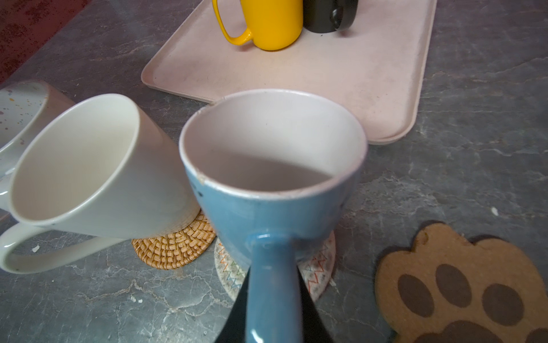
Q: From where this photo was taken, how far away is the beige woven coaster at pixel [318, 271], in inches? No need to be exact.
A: 6 inches from the camera.
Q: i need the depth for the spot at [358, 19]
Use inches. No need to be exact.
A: About 11 inches.
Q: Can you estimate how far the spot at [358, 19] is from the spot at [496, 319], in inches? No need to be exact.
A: Approximately 13 inches.
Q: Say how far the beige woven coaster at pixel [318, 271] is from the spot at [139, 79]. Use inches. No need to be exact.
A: approx 15 inches
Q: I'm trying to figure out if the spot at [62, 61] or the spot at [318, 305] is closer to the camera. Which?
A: The spot at [318, 305] is nearer.
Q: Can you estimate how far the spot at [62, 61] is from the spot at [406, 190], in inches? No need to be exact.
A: roughly 26 inches
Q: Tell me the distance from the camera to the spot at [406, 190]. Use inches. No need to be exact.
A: 7 inches, roughly.
